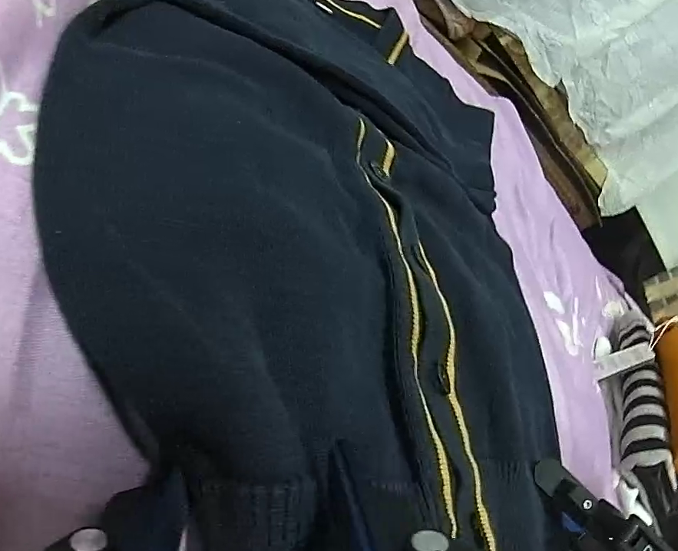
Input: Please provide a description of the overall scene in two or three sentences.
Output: A dark navy knitted cardigan with yellow trim along its front is laid out on a light purple fabric surface. On the right are a black-and-grey striped item with a white tag, some brown material and a crumpled whitish covering. Parts of what appears to be a gripper are visible along the bottom edge.
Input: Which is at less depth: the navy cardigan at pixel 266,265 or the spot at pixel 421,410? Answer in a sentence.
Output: Of the navy cardigan at pixel 266,265 and the spot at pixel 421,410, the shallower in depth is the navy cardigan at pixel 266,265.
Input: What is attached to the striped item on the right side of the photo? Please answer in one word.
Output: Tag
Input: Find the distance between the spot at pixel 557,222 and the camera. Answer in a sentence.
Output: The range from the camera to the spot at pixel 557,222 is 52cm.
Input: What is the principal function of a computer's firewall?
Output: Filtering network traffic
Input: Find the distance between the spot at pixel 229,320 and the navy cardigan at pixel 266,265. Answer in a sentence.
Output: The vector from the spot at pixel 229,320 to the navy cardigan at pixel 266,265 has a length of 3cm.
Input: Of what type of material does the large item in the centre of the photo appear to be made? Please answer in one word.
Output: Knit
